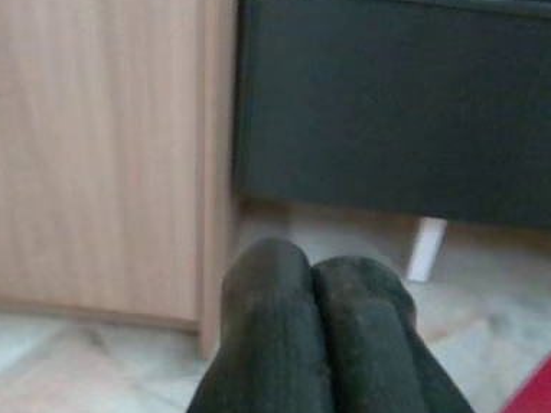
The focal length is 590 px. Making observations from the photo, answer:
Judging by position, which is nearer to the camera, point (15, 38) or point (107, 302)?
point (15, 38)

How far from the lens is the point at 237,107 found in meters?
0.851

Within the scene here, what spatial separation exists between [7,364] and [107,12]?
1.896ft

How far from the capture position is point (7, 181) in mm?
752

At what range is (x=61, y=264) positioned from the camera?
0.832 metres

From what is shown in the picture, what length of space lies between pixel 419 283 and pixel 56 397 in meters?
0.679

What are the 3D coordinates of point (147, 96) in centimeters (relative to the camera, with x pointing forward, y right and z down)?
(66.4, -14.3, -12.3)

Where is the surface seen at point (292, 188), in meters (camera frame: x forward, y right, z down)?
(0.925, 0.026, -0.027)

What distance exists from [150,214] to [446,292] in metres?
0.624

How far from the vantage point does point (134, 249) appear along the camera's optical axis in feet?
2.635

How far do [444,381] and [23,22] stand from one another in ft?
2.172

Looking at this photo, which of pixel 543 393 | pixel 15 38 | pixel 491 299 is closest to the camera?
pixel 543 393

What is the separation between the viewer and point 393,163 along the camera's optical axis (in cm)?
88.8

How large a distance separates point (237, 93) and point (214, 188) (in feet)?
0.528

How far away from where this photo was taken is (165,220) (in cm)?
76.9

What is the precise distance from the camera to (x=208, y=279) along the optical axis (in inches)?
32.54

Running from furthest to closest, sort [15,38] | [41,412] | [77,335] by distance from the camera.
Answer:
1. [77,335]
2. [41,412]
3. [15,38]

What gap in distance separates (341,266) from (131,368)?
88.5cm

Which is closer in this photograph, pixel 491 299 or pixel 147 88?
pixel 147 88

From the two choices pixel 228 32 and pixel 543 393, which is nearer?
pixel 543 393

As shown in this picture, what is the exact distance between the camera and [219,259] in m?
0.891

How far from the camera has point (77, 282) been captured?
850 mm

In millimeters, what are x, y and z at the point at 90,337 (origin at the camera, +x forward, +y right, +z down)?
(948, -304, 215)
